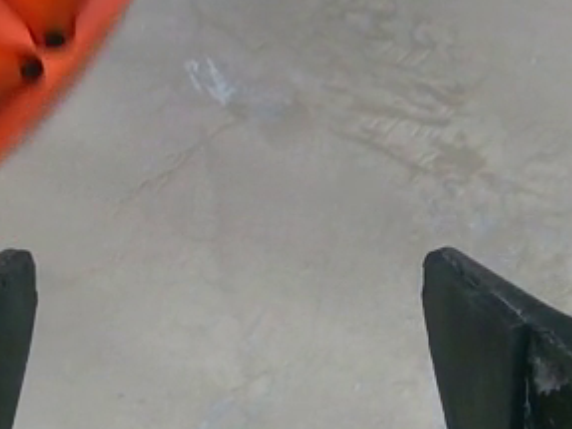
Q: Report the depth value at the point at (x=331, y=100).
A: 32.2 cm
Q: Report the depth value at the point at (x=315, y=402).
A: 30.9 cm
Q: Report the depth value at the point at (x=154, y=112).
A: 31.9 cm
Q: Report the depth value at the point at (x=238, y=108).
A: 32.1 cm
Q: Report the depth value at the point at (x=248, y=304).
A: 31.2 cm
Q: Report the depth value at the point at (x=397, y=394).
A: 31.1 cm
